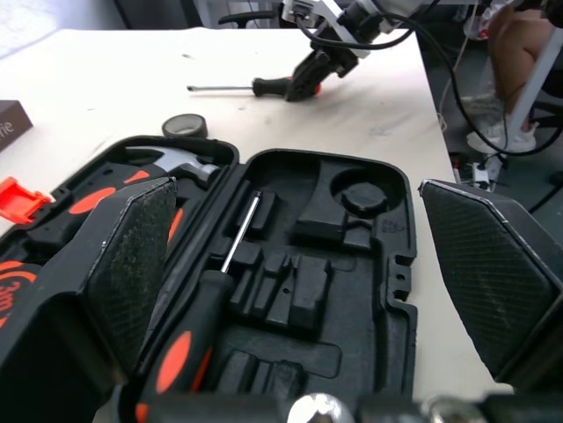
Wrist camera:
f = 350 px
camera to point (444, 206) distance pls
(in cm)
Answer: 8.8 cm
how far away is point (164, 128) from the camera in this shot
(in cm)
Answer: 40.2 cm
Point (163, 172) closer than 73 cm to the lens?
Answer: yes
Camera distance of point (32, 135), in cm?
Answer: 46.1 cm
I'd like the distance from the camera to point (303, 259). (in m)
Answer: 0.243 m
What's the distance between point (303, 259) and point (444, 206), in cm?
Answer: 16.1 cm
